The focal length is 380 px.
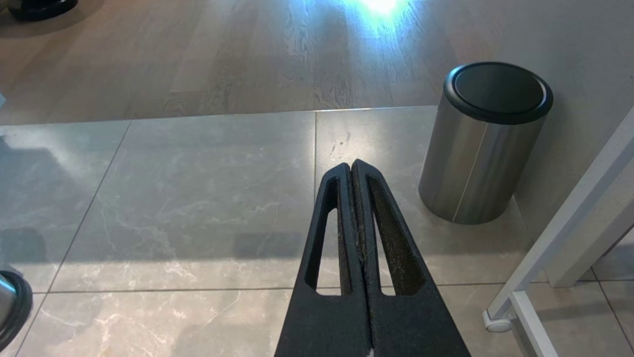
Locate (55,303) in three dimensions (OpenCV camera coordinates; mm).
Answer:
(-574, 274, 823)

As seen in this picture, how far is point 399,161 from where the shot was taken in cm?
103.8

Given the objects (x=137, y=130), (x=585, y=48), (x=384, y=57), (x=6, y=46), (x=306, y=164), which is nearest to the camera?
(x=585, y=48)

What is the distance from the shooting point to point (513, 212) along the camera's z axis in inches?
35.84

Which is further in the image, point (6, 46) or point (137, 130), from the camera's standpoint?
point (6, 46)

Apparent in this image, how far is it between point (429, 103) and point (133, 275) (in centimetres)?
96.2

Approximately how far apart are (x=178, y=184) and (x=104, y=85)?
60.9cm

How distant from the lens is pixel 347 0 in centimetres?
170.2

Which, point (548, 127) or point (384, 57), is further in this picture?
point (384, 57)

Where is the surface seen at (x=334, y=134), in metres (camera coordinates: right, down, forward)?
(0.052, -0.128, 1.127)

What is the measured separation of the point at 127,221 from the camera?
37.75 inches

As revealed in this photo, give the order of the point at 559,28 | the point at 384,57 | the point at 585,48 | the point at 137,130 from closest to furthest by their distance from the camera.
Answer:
the point at 585,48 → the point at 559,28 → the point at 137,130 → the point at 384,57

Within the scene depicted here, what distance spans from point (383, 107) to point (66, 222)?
940 mm

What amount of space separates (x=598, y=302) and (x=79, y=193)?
4.166ft

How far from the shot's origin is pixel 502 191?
836 millimetres

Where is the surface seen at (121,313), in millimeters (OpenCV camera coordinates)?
(-418, 289, 800)

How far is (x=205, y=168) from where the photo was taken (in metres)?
1.067

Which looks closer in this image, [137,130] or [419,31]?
[137,130]

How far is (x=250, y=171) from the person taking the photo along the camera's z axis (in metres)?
1.050

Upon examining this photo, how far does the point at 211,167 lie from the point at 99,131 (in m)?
0.427

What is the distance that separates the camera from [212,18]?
1.651 meters

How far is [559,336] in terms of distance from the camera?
71.4cm

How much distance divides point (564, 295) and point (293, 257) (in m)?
0.580
